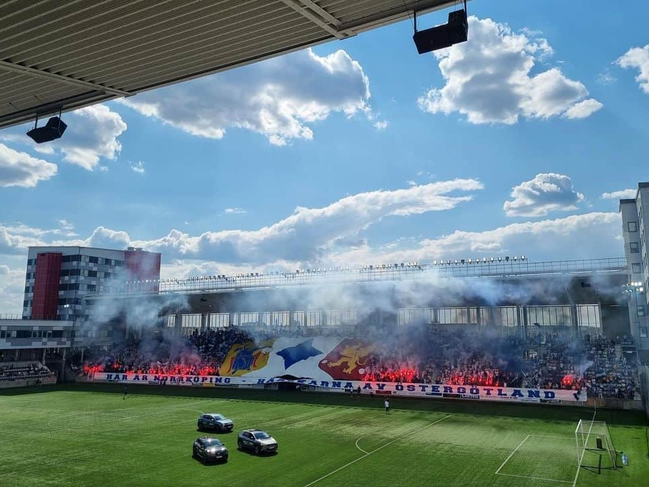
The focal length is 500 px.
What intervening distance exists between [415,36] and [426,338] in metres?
53.8

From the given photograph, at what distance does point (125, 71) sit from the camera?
14.7 m

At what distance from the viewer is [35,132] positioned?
1779cm

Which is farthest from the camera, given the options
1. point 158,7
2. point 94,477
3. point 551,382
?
point 551,382

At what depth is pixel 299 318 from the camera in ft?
256

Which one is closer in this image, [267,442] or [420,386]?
[267,442]

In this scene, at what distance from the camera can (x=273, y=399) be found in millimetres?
52758

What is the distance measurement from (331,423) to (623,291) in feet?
133

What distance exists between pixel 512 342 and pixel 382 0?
5344cm

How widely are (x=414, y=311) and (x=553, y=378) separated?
22.8 m

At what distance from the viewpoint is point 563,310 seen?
66.6 metres

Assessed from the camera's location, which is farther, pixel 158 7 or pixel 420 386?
pixel 420 386

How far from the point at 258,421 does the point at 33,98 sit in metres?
29.6

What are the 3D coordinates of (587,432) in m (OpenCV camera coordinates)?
(17.84, 12.79, 33.90)

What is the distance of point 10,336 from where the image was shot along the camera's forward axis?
75470 mm

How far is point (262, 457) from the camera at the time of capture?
2755 centimetres

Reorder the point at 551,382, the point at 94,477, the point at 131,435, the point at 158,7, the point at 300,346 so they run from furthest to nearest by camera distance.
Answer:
the point at 300,346, the point at 551,382, the point at 131,435, the point at 94,477, the point at 158,7

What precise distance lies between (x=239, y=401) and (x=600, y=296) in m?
43.4

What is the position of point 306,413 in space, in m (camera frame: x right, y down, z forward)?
(-1.54, 14.57, 42.91)

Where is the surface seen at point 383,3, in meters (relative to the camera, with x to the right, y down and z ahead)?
(1.39, -5.65, 11.80)

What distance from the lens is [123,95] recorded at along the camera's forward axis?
16108 mm

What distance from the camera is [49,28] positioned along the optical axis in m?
12.4
